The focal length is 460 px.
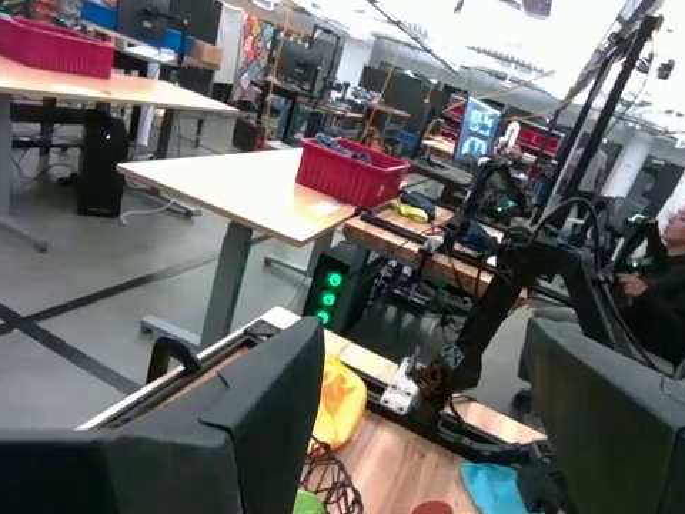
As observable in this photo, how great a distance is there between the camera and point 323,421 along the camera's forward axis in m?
0.744

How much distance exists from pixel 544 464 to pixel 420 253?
4.336 feet

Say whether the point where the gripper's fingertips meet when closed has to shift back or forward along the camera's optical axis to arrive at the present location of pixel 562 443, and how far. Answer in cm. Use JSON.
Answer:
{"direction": "back", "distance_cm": 2.3}

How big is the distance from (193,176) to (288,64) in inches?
154.57

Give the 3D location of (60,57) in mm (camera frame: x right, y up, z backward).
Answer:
(-1723, 1226, -3021)

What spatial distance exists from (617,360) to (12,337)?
2.484m

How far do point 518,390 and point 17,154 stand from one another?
4.019 m

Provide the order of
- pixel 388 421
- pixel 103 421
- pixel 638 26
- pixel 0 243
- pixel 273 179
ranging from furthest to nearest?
pixel 0 243, pixel 273 179, pixel 638 26, pixel 388 421, pixel 103 421

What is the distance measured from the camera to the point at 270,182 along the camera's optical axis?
222.4 centimetres

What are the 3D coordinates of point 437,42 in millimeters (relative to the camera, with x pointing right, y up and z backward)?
(1112, 2500, -5300)

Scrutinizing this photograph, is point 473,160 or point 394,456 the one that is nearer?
point 394,456

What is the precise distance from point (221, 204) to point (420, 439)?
121.1cm

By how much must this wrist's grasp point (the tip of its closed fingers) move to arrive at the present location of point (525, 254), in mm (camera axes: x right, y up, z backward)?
(240, 23, -528)

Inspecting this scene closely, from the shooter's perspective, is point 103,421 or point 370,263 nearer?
point 103,421

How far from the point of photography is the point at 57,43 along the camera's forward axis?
2.983 meters

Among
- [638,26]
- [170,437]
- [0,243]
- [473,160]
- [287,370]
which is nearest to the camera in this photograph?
[170,437]

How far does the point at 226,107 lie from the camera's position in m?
3.925

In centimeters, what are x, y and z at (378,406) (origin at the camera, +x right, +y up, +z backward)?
(6.8, -27.0, -83.2)

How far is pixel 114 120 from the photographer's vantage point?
3408 mm

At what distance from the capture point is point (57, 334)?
7.131ft

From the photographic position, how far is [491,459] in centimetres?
76.1

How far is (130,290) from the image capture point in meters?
2.684

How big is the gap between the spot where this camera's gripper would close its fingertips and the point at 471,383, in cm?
71.1

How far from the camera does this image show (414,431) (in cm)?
81.2

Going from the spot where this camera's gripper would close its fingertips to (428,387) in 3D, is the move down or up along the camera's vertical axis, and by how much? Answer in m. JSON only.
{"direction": "down", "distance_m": 0.208}

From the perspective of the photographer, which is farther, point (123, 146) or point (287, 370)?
point (123, 146)

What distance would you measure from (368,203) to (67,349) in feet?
4.825
